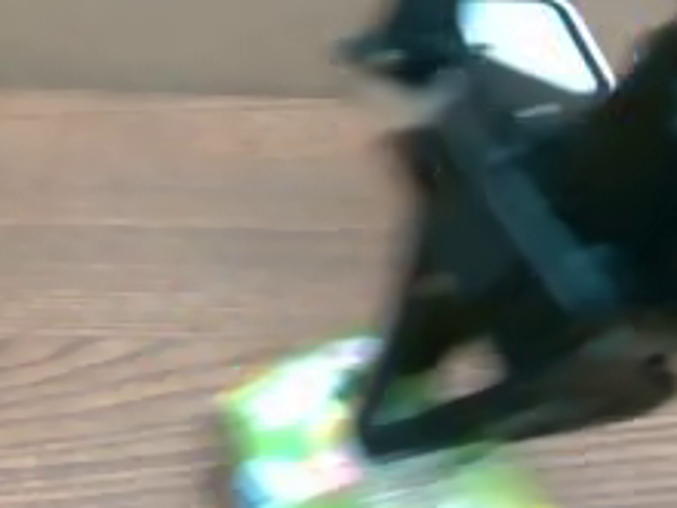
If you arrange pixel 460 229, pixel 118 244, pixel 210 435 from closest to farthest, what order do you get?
pixel 460 229
pixel 210 435
pixel 118 244

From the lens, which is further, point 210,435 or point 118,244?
point 118,244

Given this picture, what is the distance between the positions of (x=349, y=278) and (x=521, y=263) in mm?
239

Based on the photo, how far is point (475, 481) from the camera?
28.6 cm

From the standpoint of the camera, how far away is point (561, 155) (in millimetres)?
243

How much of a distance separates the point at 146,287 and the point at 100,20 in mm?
228

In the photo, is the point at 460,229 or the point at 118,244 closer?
the point at 460,229

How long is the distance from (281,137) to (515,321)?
0.362 meters

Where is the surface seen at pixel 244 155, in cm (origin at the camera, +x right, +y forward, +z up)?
(-5.3, 55.1, 5.4)

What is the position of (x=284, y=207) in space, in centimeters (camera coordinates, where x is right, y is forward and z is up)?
(-2.9, 50.7, 2.3)

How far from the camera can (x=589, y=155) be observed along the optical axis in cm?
23.8

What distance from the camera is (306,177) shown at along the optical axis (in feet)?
1.772

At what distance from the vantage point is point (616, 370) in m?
0.227

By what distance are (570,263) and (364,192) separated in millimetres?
317

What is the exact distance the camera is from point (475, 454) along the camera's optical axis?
292mm

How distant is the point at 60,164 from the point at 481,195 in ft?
1.074

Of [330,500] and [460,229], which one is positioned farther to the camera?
[330,500]

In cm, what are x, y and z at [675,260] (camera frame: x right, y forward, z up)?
(6.9, 22.7, -0.1)

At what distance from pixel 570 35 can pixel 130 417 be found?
317 millimetres

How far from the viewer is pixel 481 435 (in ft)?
0.845

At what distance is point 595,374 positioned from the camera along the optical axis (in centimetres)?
22.5

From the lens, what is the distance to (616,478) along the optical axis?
1.240 feet

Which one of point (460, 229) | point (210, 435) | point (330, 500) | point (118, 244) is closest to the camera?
point (460, 229)
